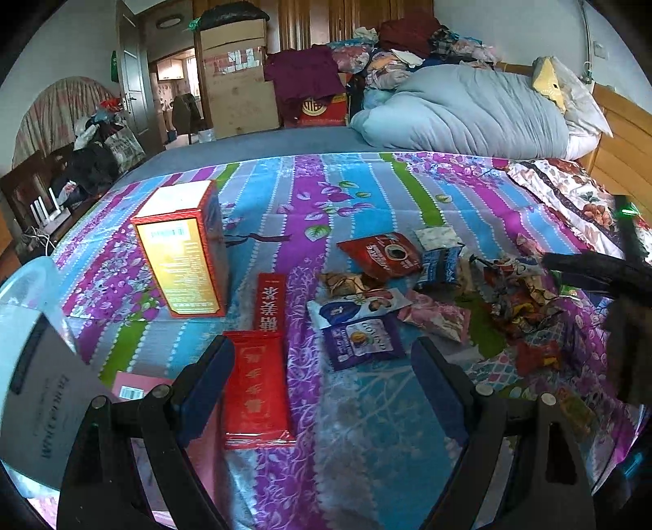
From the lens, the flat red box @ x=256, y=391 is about 192 millimeters away.
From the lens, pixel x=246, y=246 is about 363 millimeters away.
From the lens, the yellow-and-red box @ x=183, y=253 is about 212 millimeters away.
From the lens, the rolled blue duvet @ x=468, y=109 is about 626 millimeters away.
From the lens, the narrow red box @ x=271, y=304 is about 272 millimeters away.
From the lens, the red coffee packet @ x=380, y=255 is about 342 millimeters away.
